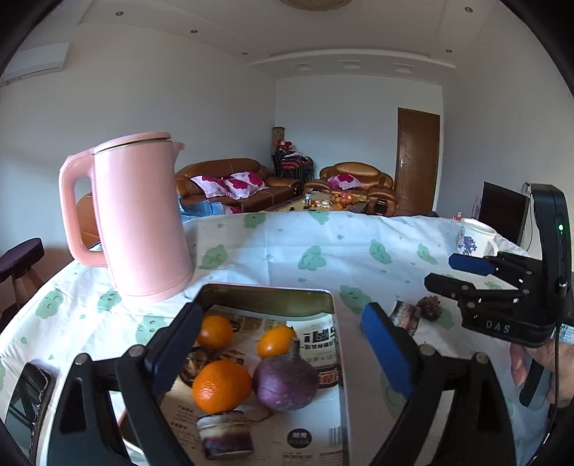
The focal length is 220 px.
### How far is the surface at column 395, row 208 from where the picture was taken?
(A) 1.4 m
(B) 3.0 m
B

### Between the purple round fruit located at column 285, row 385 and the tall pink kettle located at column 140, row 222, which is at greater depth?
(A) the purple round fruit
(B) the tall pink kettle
B

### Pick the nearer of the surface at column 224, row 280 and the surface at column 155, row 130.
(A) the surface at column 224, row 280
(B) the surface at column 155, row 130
A

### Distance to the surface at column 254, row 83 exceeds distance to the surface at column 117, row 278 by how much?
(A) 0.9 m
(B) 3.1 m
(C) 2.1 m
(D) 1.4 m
B

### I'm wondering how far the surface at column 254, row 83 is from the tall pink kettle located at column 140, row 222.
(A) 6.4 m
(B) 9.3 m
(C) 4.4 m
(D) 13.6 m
C

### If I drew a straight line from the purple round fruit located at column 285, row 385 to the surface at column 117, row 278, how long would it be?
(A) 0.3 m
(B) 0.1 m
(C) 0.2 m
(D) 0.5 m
A

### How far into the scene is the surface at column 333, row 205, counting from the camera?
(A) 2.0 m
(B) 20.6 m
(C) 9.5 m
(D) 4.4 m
A

